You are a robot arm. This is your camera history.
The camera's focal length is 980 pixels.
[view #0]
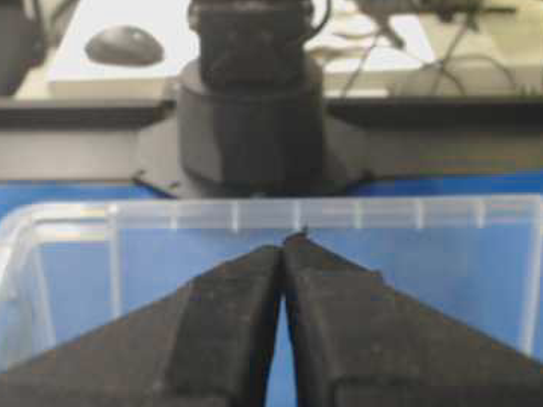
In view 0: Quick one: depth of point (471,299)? 46.7 centimetres
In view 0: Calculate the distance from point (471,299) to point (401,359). 37.8 centimetres
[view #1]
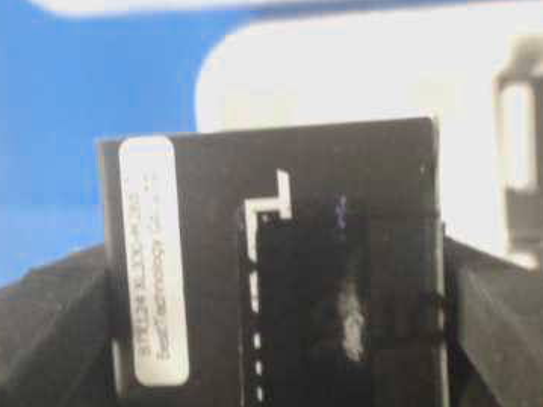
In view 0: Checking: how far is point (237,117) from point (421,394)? 57.5 centimetres
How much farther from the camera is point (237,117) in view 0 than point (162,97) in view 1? 22.0 centimetres
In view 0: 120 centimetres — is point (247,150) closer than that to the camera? Yep
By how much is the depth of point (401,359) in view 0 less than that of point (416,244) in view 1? 3.3 centimetres
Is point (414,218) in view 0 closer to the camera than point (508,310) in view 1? Nope
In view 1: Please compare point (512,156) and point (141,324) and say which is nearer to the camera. Point (141,324)
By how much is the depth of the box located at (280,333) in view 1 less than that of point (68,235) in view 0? 31.7 centimetres
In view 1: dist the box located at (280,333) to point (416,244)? 2.2 centimetres
